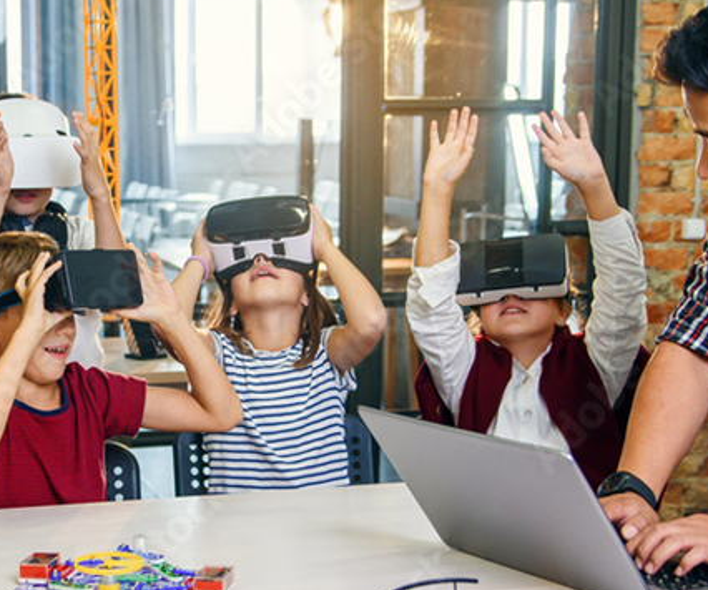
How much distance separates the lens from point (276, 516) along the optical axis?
5.36ft

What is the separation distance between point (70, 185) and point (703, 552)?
1.94 metres

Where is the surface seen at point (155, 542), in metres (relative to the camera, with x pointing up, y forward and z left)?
(-0.34, 1.49, 0.27)

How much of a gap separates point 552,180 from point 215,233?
1.73m

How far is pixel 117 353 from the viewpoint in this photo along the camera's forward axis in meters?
3.48

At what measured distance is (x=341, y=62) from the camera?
3600 millimetres

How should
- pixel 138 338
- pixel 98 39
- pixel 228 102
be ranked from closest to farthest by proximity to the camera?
pixel 138 338, pixel 98 39, pixel 228 102

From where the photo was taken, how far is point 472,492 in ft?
4.36

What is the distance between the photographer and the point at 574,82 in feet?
12.0

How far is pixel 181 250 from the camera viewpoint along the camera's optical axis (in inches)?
292

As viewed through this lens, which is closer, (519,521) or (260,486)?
(519,521)

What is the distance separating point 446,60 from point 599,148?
23.2 inches

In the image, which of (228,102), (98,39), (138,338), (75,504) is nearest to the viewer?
(75,504)

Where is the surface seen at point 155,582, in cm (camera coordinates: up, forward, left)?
(-35, 131, 24)

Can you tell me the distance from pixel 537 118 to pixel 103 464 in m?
2.15

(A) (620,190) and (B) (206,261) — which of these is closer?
(B) (206,261)

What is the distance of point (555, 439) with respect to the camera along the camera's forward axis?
2.09 meters

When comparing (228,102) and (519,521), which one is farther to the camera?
(228,102)

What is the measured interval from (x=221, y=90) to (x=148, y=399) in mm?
7516

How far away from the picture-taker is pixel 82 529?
1.56 m

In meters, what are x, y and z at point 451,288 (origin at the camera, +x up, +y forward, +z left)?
(0.01, 2.09, -0.19)

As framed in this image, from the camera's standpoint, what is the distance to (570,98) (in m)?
3.67

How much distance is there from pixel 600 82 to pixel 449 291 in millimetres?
1805
